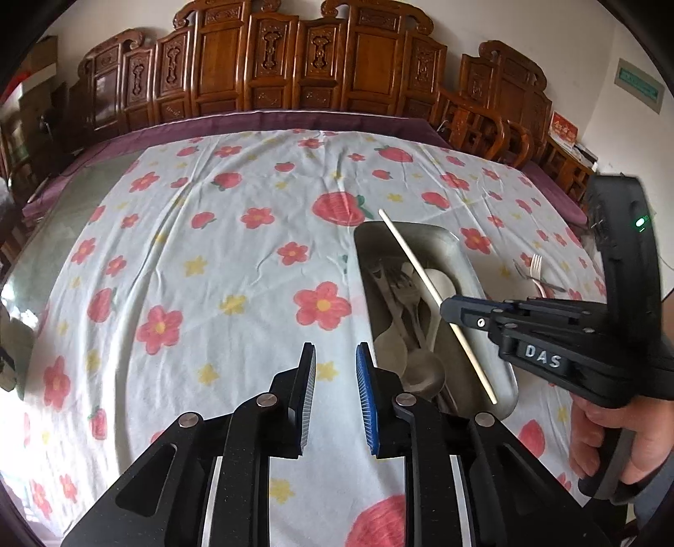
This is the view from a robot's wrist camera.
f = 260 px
[request] Say the depth of pixel (252,118). Answer in mm.
[reply] 840 mm
[request] how far away is pixel (121,351) from the camera in this shot
Answer in mm.
[reply] 193 mm
[request] Camera distance of pixel (121,373)? Answer in mm.
[reply] 180 mm
